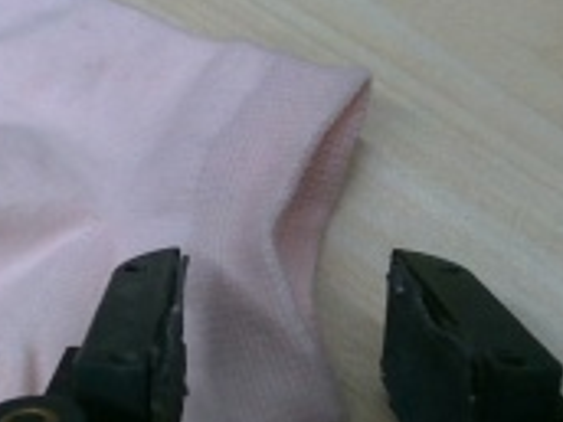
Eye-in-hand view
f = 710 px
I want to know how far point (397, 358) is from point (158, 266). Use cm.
3.2 centimeters
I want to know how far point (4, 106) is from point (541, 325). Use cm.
9.7 centimeters
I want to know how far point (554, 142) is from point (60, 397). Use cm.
9.6 centimeters
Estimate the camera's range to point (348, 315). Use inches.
4.5 inches
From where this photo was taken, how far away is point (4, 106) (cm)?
12.2 centimeters
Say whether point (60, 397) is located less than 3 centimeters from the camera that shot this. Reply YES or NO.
NO
